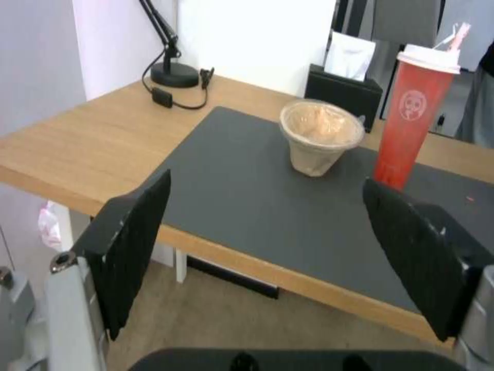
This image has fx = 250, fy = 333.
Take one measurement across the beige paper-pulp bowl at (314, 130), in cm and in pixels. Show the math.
Actual size: about 13.7 cm
Edges: (291, 102), (338, 158)
Size in pixels = sqrt((338 - 291)^2 + (158 - 102)^2) = 73 px
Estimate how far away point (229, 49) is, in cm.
88.6
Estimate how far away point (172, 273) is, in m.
1.30
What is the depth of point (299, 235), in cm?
32.9
